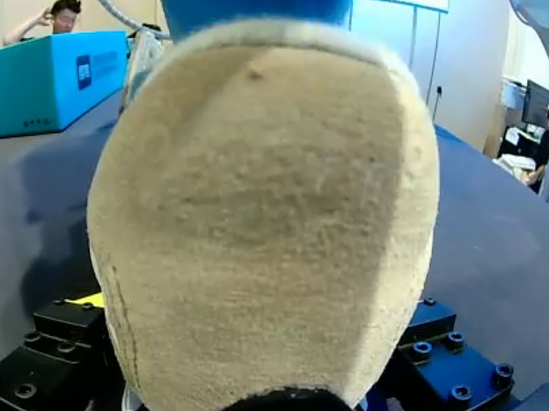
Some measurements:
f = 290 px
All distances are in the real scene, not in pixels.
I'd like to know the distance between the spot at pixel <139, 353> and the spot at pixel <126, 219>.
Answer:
Approximately 29 millimeters.
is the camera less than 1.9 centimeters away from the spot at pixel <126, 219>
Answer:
No
